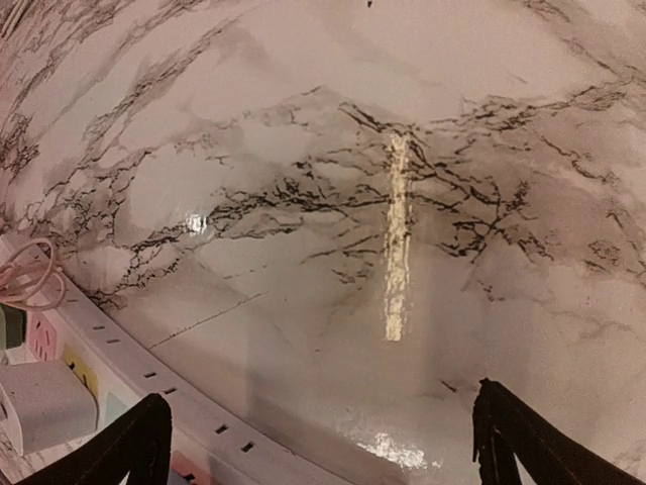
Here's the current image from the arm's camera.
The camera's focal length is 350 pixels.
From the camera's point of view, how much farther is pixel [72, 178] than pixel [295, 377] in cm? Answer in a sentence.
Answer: Pixel [72, 178] sits 6.4cm further back.
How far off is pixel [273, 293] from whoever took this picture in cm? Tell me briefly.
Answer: Depth: 13.7cm.
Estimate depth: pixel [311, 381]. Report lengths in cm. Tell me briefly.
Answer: Close to 12.9cm.
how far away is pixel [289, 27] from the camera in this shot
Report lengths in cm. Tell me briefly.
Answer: Estimated at 14.5cm.
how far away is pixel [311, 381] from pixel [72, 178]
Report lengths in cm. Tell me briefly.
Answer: Roughly 20.1cm.
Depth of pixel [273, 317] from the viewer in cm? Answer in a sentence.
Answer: That's 13.6cm.
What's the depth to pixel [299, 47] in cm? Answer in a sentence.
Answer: I'd say 14.2cm.
